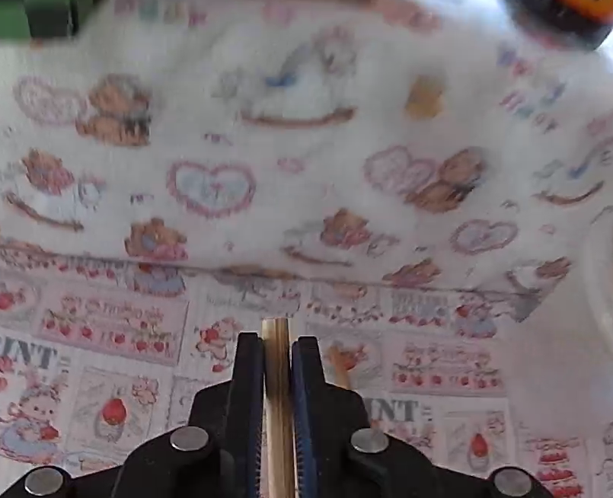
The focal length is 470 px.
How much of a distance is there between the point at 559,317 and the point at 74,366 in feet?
0.746

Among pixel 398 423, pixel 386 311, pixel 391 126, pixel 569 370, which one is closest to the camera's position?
pixel 391 126

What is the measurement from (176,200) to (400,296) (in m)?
0.133

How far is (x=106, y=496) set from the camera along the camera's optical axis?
6.8 centimetres

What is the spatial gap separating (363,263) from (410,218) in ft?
0.125

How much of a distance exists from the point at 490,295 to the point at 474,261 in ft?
0.144

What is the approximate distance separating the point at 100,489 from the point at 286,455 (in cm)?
6.8

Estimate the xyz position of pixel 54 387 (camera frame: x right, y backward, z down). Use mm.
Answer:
(-114, -186, 65)

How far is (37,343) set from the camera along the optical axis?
19.6cm

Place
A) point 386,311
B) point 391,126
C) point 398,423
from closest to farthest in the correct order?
point 391,126 → point 398,423 → point 386,311

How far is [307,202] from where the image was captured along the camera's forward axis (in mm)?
192

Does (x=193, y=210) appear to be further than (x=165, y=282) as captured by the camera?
No

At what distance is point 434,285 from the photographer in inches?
10.01

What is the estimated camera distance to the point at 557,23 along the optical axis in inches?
6.36

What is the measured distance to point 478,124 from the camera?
15.8 centimetres

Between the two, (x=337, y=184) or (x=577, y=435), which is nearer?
(x=337, y=184)

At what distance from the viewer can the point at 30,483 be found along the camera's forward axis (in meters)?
0.062

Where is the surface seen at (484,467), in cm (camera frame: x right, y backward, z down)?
(9.1, -20.6, 11.0)

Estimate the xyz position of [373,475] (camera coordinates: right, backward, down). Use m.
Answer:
(0.011, -0.070, 0.037)

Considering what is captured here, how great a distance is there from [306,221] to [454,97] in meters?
0.084

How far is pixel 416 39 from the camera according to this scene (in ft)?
0.441

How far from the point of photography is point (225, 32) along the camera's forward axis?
0.416ft

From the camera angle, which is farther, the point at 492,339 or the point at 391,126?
the point at 492,339
